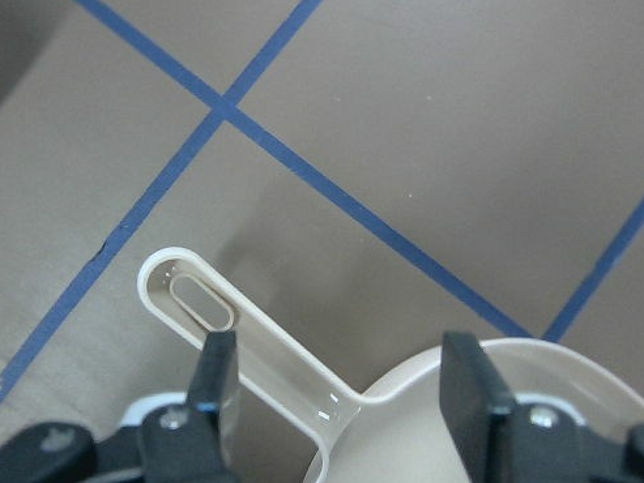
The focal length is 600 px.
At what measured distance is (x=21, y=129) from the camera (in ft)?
1.077

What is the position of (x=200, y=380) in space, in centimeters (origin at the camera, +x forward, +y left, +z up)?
(12.1, 2.4, -2.8)

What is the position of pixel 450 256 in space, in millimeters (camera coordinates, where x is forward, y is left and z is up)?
(356, -74, -9)

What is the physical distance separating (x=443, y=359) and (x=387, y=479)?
0.221 metres

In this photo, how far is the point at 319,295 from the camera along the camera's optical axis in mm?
345

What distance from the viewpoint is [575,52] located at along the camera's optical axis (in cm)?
37.4

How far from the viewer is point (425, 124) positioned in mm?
358

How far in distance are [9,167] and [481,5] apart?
29.0 centimetres

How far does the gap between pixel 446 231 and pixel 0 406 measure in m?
0.266

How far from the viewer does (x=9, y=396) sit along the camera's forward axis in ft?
1.056

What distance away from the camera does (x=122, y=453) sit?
0.101 m

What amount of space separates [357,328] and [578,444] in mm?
251

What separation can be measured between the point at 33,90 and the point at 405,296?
0.793ft

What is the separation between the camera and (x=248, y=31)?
0.348 m

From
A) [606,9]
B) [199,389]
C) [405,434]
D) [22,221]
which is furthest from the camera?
[606,9]

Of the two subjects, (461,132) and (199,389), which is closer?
(199,389)

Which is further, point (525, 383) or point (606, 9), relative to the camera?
point (606, 9)

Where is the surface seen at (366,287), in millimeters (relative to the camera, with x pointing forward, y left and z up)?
(349, -25, -27)

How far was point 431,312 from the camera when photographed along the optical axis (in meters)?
0.355

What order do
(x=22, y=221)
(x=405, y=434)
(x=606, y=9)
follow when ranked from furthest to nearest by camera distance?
(x=606, y=9) → (x=405, y=434) → (x=22, y=221)

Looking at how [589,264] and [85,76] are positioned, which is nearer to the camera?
[85,76]

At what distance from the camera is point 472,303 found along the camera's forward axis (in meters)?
0.358

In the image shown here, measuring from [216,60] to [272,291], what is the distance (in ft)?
0.451
